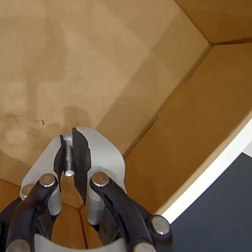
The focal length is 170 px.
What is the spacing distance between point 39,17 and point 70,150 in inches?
3.75

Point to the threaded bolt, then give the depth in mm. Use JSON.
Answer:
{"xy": [67, 155], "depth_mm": 116}

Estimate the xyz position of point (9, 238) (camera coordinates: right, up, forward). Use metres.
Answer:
(-0.042, -0.041, 0.049)

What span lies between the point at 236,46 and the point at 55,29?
133mm

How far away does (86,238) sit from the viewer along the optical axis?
146 millimetres

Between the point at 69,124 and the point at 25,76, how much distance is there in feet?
0.165

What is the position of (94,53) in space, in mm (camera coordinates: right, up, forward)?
(-26, 55, 129)

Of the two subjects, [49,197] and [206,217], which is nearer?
[49,197]

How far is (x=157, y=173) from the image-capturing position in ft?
0.439

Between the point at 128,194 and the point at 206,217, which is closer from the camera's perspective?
the point at 128,194

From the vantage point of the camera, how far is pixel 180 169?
122mm

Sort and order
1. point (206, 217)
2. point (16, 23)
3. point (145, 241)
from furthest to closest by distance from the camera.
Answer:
point (206, 217) > point (16, 23) > point (145, 241)

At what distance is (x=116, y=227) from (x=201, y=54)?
0.156 m

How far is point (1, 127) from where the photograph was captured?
117 millimetres

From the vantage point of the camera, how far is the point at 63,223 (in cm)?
14.3

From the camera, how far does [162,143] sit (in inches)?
5.72

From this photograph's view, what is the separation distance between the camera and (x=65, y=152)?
113mm

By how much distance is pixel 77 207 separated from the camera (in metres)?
0.172
